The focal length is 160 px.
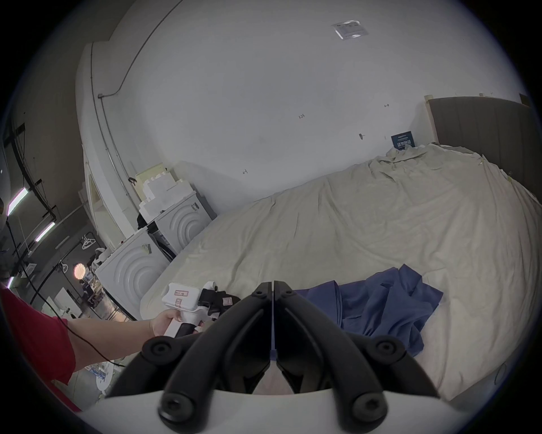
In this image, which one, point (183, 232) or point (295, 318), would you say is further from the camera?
point (183, 232)

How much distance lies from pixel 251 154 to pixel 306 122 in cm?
51.3

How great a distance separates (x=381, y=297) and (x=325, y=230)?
0.33 metres

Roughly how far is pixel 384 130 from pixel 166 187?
1875 mm

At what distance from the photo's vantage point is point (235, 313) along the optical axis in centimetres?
7.0

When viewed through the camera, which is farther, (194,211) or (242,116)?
(194,211)

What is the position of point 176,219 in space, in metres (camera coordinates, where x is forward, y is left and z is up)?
(1.288, 0.854, -0.026)

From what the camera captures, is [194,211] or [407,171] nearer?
[407,171]

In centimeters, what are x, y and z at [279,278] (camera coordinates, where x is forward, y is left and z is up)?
(44.3, -2.5, -17.8)

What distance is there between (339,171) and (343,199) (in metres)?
0.55

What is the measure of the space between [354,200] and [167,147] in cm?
194.9

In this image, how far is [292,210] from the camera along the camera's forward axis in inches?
31.71

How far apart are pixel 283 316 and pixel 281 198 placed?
3.294 feet

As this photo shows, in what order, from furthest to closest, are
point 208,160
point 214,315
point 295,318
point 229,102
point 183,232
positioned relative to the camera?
point 208,160 → point 183,232 → point 229,102 → point 214,315 → point 295,318

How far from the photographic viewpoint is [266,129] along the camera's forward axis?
3.647ft

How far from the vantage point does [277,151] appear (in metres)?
1.18

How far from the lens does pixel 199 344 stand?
0.147 ft

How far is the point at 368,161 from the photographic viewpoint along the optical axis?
0.90 metres

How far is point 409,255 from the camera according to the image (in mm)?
277

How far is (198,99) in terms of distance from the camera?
3.642ft

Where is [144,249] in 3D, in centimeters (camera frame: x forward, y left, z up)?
(96.3, 96.7, -24.8)

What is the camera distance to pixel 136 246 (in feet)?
2.99

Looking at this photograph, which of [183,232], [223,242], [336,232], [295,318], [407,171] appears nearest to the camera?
[295,318]
